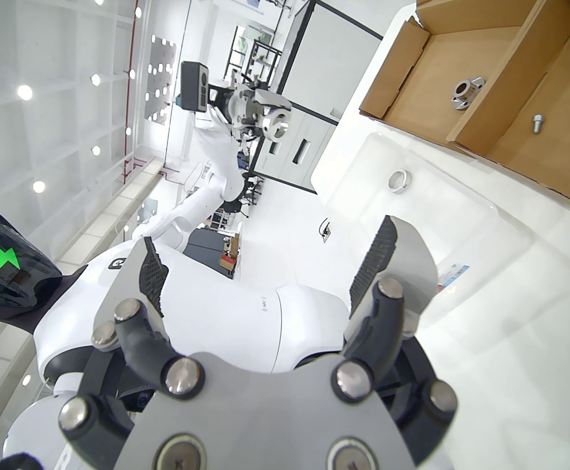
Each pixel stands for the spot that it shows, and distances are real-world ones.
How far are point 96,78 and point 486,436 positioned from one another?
715.7 centimetres

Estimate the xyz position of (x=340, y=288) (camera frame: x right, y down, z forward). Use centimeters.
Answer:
(40.5, 41.9, 179.2)

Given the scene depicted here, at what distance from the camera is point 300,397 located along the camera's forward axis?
2.27 inches

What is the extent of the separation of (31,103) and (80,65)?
1.384m

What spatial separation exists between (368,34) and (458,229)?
0.956m

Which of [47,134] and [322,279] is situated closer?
[322,279]

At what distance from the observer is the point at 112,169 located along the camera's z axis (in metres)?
5.808

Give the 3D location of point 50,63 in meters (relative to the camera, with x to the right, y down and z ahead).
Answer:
(-4.279, -3.137, 3.377)

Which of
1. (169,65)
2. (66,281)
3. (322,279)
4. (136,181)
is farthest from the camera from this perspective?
(136,181)

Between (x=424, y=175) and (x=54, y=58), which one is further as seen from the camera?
(x=54, y=58)

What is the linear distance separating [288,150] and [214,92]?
720 millimetres

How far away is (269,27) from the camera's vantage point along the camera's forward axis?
5.211 meters

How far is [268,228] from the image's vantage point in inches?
156.35

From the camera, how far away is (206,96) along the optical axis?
0.341 m

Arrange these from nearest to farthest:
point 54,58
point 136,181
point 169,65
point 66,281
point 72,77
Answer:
point 66,281
point 54,58
point 72,77
point 169,65
point 136,181

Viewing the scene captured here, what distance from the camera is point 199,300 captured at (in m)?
0.441

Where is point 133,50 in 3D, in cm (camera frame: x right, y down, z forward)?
(-391.6, -475.4, 511.8)

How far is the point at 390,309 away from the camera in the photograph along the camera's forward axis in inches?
2.90

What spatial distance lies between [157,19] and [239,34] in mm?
2090

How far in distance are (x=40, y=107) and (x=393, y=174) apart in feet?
19.600

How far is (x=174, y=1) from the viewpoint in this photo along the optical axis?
15.697 feet

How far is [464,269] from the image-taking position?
0.323 metres
